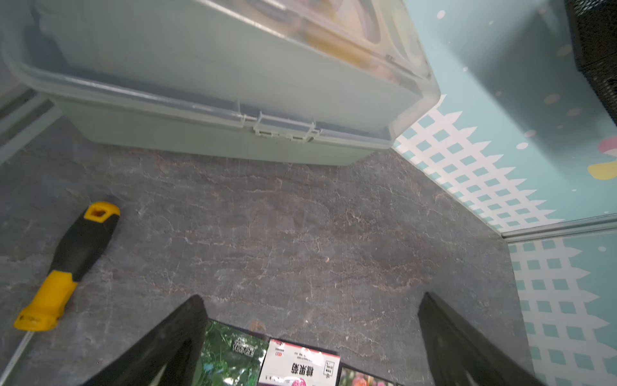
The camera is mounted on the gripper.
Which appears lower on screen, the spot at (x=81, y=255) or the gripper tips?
the gripper tips
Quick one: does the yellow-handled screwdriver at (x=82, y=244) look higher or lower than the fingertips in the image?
higher
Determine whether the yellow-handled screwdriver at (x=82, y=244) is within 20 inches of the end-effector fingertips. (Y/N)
Y
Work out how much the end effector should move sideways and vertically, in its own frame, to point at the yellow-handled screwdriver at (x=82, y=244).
left: 8.4 inches and down: 1.9 inches
